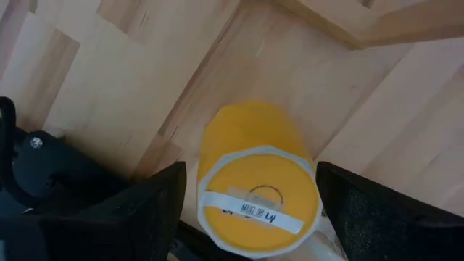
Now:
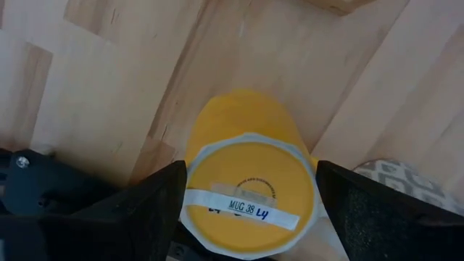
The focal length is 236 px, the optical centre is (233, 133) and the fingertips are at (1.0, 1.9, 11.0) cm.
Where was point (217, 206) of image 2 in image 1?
[230, 209]
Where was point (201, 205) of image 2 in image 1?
[217, 207]
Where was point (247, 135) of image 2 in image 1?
[263, 147]
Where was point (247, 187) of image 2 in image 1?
[259, 193]
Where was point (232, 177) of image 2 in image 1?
[246, 183]
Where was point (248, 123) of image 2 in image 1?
[263, 136]
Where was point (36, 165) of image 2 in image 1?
[47, 146]
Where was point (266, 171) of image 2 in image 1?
[277, 180]
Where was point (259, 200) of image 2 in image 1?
[269, 205]
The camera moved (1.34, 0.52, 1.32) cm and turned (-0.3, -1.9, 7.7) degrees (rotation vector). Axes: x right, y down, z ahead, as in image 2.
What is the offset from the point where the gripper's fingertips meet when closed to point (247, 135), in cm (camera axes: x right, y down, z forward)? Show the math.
Match in image 1: (263, 147)
Lens distortion: small
Without the rotation = (263, 147) rotated by (0.3, 1.9, -7.7) degrees = (272, 141)
Parallax in x = 272 - 247 = 25 px
Pixels from centre = 272 - 233 = 39 px
Depth = (focal length * move right - pixels from centre * move ahead) / parallax = (236 * 1.34 - 39 * 1.32) / 25 = (316.24 - 51.48) / 25 = 264.76 / 25 = 10.6 cm
Right of the camera = (x - centre x) * depth / focal length = (247 - 233) * 10.6 / 236 = 0.6 cm
Down from the camera = (y - centre y) * depth / focal length = (135 - 133) * 10.6 / 236 = 0.1 cm
From the fingertips = (right, down, depth) - fingertips = (0.6, 0.1, 10.6) - (1.0, 1.9, 11.0) = (-0.4, -1.8, -0.4) cm
Between the fingers? no
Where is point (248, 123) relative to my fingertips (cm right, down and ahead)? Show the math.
Match in image 1: (263, 136)
Lens distortion: small
Without the rotation = (263, 136) rotated by (0.3, 1.9, -7.7) degrees = (271, 130)
Parallax in x = 271 - 248 = 23 px
Pixels from centre = 271 - 233 = 38 px
Depth = (focal length * move right - pixels from centre * move ahead) / parallax = (236 * 1.34 - 38 * 1.32) / 23 = (316.24 - 50.16) / 23 = 266.08 / 23 = 11.6 cm
Right of the camera = (x - centre x) * depth / focal length = (248 - 233) * 11.6 / 236 = 0.7 cm
Down from the camera = (y - centre y) * depth / focal length = (123 - 133) * 11.6 / 236 = -0.5 cm
From the fingertips = (right, down, depth) - fingertips = (0.7, -0.5, 11.6) - (1.0, 1.9, 11.0) = (-0.3, -2.4, 0.6) cm
Between the fingers? no
